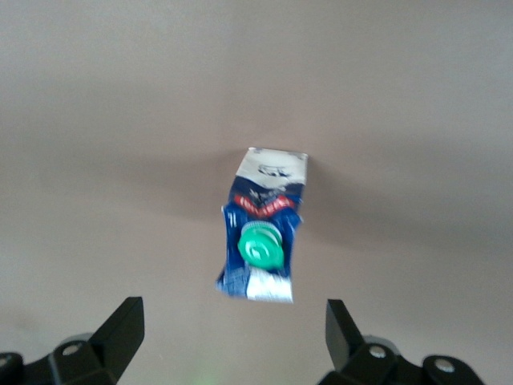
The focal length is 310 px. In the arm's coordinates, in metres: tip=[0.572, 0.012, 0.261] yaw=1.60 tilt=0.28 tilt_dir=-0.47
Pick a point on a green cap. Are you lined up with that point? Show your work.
Green cap: pixel (259, 245)
Spot straight below the gripper: (254, 245)
Error right in the image ≈ 0.004 m
Error up in the image ≈ 0.001 m
Image right, in the arm's axes = (cos(yaw), sin(yaw)) = (cos(1.60), sin(1.60)) = (-0.029, 1.000)
Image up, in the arm's axes = (-sin(yaw), cos(yaw)) = (-1.000, -0.029)
Move = error right * image right + error up * image up = 0.004 * (-0.029, 1.000) + 0.001 * (-1.000, -0.029) = (-0.001, 0.004) m
New position = tip + move = (0.572, 0.012) + (-0.001, 0.004) = (0.571, 0.016) m
Distance to move = sqrt((-0.001)^2 + 0.004^2) = 0.004 m
Lined up (within 0.02 m)? 0.004 < 0.02, so yes
